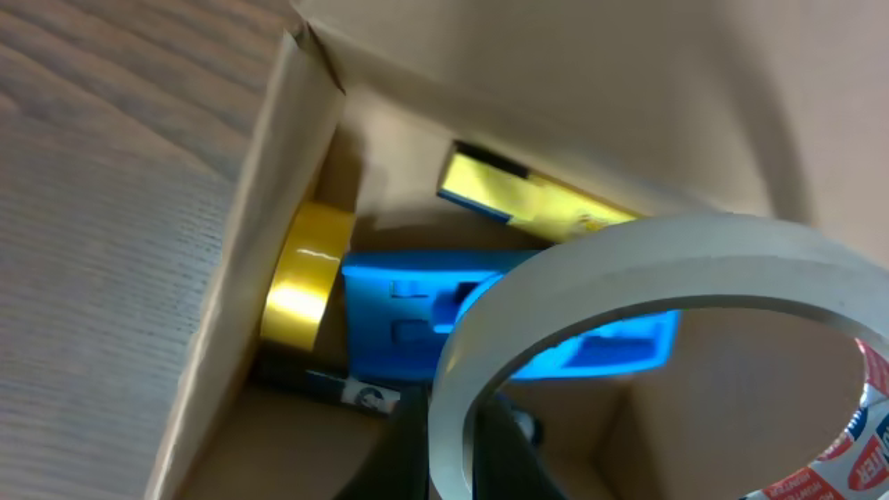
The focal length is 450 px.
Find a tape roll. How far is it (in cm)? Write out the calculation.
Location: (316, 243)
Endpoints: (282, 341), (328, 208)
Apparent size = √((328 − 282)² + (341 − 208)²) = 141 px
True size ≈ 4.9 cm
Distance = focal length × true size / apparent size = 450 × 4.9 / 141 = 15.6 cm
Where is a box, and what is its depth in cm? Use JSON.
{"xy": [507, 95], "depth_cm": 19.1}
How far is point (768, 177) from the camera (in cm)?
21.8
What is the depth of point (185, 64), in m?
0.171
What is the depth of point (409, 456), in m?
0.065
